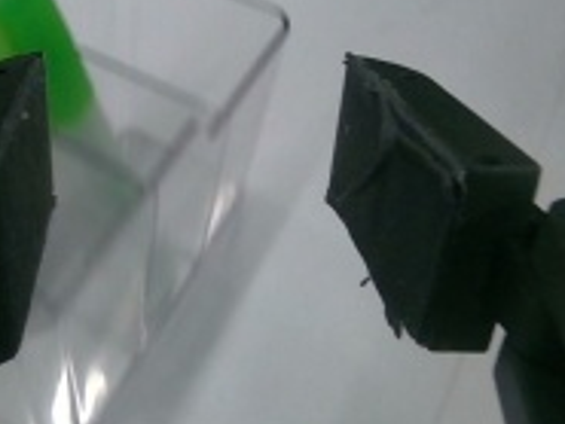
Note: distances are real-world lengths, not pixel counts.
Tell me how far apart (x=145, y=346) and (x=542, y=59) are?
246 millimetres

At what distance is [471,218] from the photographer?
88mm

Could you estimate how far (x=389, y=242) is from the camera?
0.103 m

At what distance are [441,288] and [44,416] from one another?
6.10 inches

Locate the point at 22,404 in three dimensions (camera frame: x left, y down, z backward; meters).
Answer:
(0.083, 0.062, -0.204)

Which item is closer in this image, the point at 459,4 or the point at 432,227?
the point at 432,227

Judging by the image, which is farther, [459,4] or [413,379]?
[459,4]

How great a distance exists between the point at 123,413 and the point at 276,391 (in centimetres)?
5.0

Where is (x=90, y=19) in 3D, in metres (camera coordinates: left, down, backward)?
(0.060, -0.060, -0.198)

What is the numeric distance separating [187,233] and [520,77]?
19.8 cm

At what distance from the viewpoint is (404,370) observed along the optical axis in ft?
0.785

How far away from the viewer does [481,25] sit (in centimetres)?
36.0

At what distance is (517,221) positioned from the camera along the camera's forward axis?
0.090 metres

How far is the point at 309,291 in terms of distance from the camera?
25.0 centimetres

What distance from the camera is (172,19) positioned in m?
0.210

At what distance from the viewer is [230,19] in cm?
20.4

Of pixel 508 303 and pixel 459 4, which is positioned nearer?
pixel 508 303

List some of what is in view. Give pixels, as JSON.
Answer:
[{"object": "green tube", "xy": [29, 35]}, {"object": "box", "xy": [221, 80]}]
